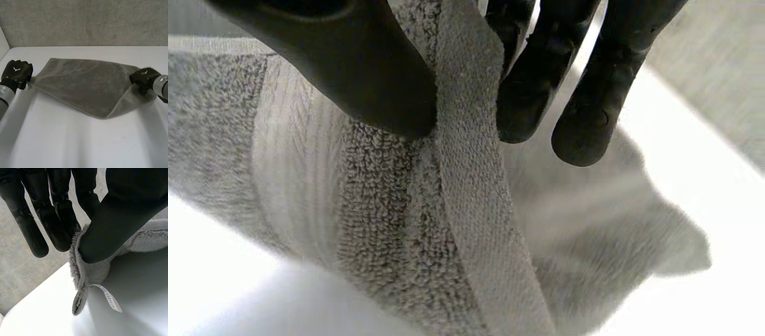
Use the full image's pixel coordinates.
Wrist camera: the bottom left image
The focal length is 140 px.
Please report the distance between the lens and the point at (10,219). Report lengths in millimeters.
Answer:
It's 550 millimetres away.
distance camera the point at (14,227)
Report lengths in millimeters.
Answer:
Close to 558 millimetres.
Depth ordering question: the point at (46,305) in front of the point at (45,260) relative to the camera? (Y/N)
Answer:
Y.
